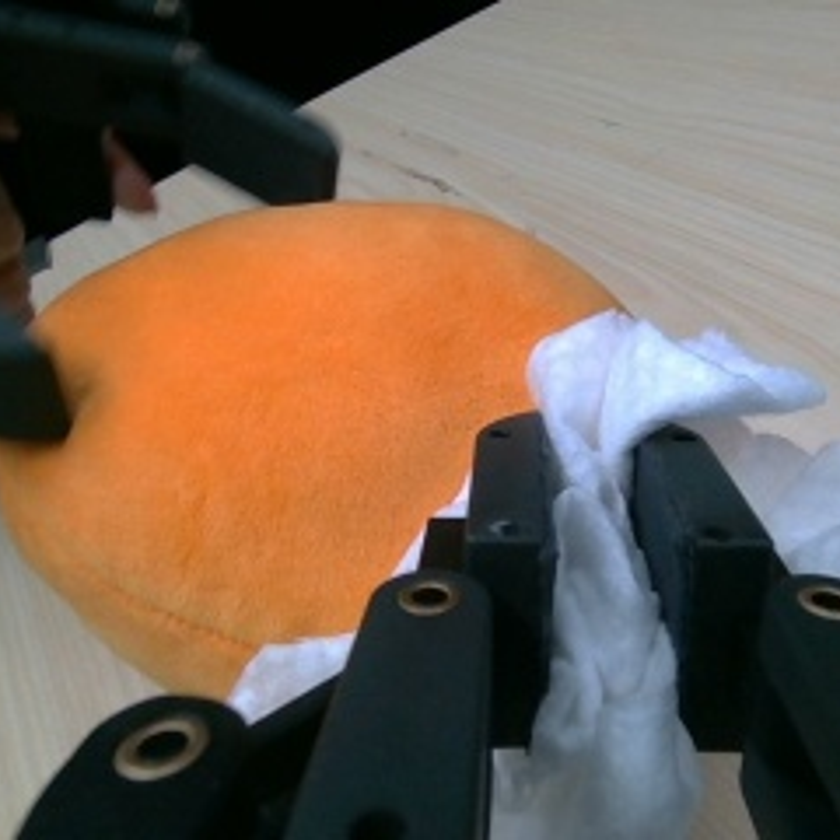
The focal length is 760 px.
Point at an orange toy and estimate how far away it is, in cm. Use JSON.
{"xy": [292, 351], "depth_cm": 11.7}
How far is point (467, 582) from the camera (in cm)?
7.0
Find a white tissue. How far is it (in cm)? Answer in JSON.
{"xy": [607, 782], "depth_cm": 7.7}
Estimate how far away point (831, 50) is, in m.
0.360
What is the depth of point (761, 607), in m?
0.073
